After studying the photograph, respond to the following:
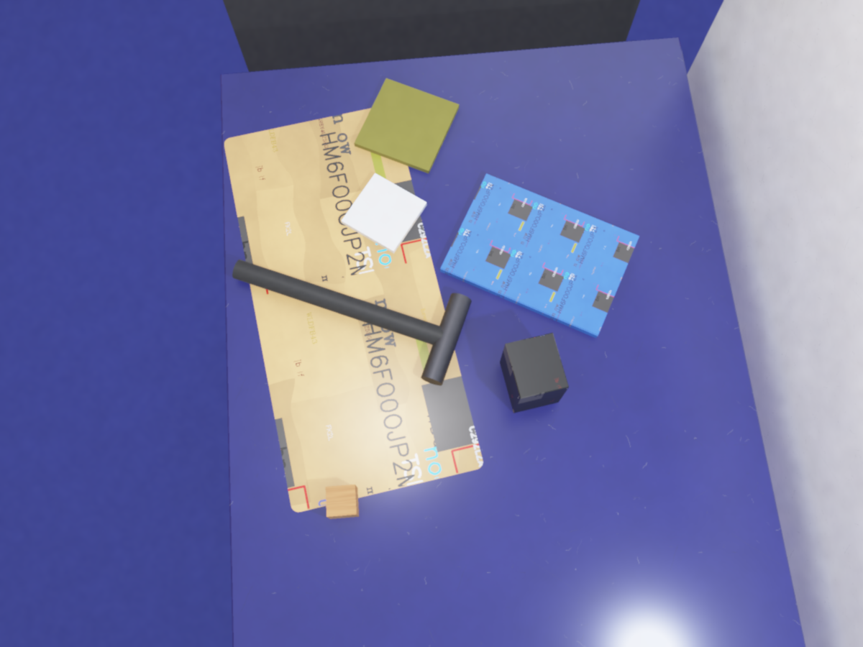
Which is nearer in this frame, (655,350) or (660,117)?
(655,350)

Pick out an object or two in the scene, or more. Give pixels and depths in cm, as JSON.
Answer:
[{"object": "book", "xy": [540, 255], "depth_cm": 104.6}, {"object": "block", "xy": [341, 501], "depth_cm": 93.7}]

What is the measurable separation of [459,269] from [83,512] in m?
1.173

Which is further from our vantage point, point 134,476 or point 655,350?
point 134,476

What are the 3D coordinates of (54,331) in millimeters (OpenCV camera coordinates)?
(-852, 17, 1906)

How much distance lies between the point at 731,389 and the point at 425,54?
775 millimetres

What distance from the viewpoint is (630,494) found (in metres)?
0.971

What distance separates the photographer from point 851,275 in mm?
847

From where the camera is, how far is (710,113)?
46.51 inches

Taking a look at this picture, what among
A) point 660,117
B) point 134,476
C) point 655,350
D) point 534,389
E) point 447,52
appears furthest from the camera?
point 134,476

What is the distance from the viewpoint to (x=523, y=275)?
1.038 metres

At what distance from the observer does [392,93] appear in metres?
1.116

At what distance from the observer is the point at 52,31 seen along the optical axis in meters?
2.139

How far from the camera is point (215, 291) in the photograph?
1.933 m

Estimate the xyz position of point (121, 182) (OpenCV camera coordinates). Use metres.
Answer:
(-0.739, -0.337, 2.015)

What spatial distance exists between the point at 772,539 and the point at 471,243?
1.610ft

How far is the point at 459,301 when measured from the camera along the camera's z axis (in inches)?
39.83

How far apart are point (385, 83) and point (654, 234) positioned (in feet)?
1.326
